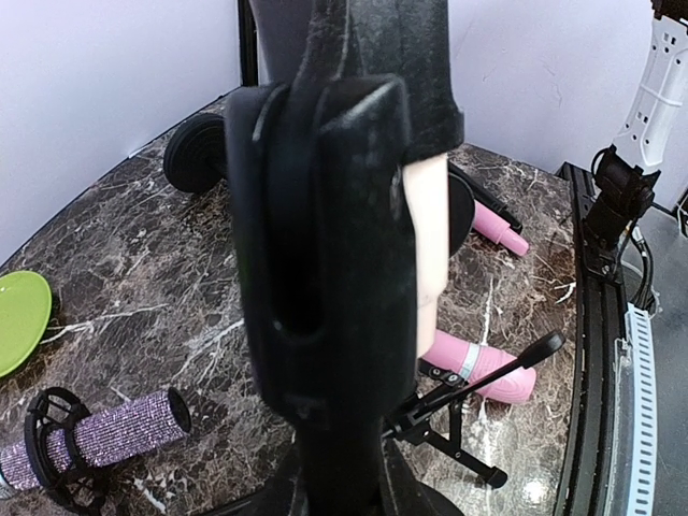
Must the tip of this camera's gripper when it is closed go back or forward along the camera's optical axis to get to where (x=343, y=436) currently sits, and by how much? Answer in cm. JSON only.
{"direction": "back", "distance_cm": 3.0}

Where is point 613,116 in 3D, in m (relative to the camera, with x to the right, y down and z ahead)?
(0.514, -0.264, 0.512)

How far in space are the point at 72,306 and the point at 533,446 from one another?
0.50 meters

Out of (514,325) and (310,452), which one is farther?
(514,325)

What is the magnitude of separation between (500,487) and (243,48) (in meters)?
0.90

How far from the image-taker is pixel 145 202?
467 millimetres

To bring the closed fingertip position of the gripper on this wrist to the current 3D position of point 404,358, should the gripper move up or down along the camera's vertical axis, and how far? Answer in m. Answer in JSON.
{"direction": "up", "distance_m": 0.037}

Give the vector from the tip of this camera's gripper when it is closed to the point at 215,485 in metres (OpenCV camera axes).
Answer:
(-0.098, 0.125, 0.153)

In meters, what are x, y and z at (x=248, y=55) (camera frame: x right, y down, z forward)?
(-0.199, -0.470, 0.746)

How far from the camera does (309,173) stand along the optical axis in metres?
0.05

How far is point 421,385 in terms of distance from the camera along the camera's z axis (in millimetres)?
315

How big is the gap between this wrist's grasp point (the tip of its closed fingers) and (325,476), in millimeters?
28

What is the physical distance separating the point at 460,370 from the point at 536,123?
0.55m

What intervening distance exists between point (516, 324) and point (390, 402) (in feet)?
1.17

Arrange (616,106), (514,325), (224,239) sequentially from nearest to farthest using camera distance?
(514,325) → (224,239) → (616,106)

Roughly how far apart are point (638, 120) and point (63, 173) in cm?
80.2

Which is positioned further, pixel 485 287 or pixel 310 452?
pixel 485 287

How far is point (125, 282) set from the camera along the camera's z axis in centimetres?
37.3

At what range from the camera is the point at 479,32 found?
538mm

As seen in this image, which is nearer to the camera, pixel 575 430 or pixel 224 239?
pixel 575 430

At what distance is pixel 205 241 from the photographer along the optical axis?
1.387 feet

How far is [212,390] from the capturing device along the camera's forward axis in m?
0.30

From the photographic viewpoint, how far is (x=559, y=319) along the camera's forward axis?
36.7 centimetres

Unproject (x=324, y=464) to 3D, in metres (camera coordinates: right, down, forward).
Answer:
(-0.002, 0.040, 0.065)

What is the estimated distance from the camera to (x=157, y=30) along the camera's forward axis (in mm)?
510

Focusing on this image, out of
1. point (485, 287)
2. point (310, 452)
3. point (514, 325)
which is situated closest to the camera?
point (310, 452)

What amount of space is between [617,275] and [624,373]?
0.16 meters
